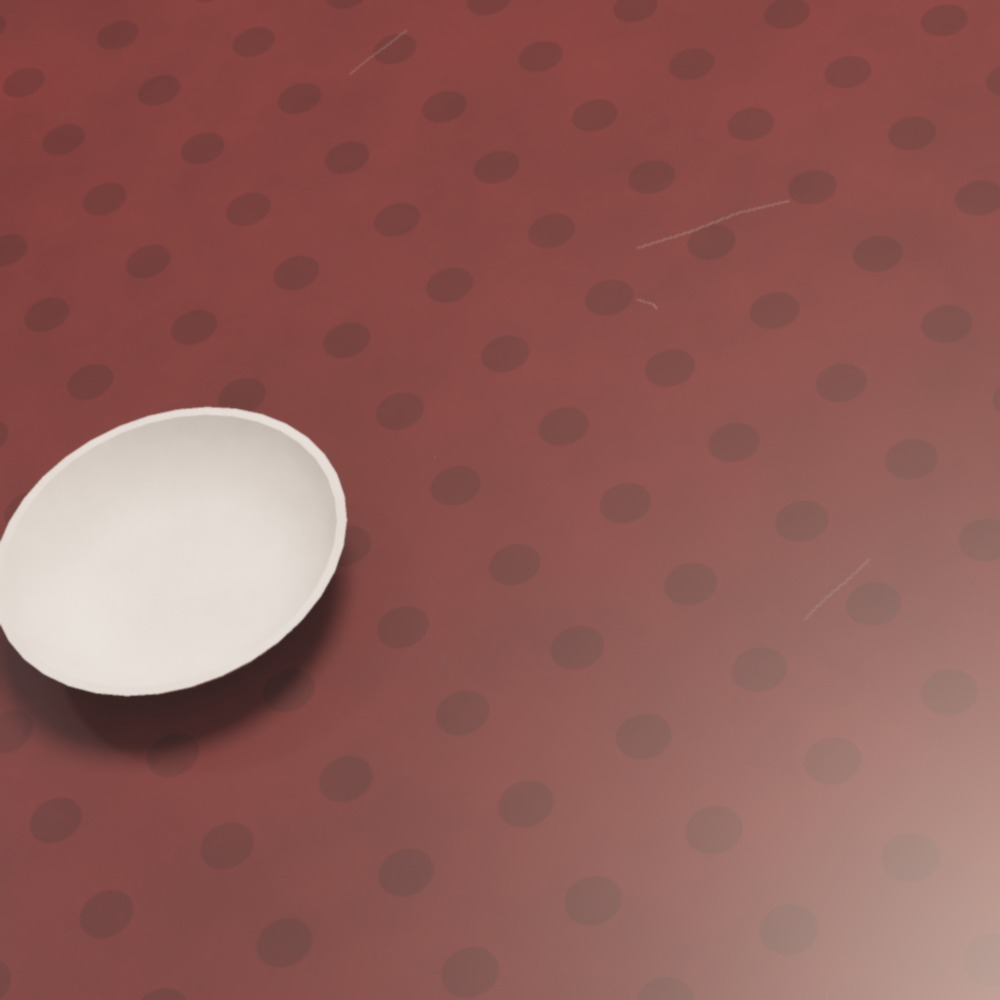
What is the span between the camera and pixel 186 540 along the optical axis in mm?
939

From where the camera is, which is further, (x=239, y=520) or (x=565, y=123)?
(x=565, y=123)

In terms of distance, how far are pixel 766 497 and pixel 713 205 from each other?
5.17 inches

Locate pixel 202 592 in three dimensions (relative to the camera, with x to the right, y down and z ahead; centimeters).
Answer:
(-9.4, 2.9, 92.4)

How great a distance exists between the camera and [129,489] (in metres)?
0.95

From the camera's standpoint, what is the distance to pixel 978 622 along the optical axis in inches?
33.94

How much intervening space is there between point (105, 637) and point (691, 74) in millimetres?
297

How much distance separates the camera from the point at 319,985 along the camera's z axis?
2.715 feet

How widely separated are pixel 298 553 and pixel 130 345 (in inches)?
4.97

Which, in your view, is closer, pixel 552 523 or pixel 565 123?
pixel 552 523

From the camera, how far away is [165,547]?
3.081ft

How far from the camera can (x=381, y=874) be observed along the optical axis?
2.780 feet

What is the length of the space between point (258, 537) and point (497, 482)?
0.08m

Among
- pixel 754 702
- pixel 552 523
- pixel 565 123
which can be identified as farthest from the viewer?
pixel 565 123

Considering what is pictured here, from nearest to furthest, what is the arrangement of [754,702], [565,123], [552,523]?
[754,702]
[552,523]
[565,123]

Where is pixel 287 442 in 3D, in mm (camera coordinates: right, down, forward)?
(-68, -18, 936)

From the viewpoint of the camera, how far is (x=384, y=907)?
0.84 metres

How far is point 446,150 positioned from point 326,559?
7.80 inches

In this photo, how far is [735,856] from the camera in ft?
2.71

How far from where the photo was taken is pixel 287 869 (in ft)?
2.81

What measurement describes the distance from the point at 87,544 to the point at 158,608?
0.125 ft

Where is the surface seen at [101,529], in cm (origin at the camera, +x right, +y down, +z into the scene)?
(-12.9, 1.0, 94.7)
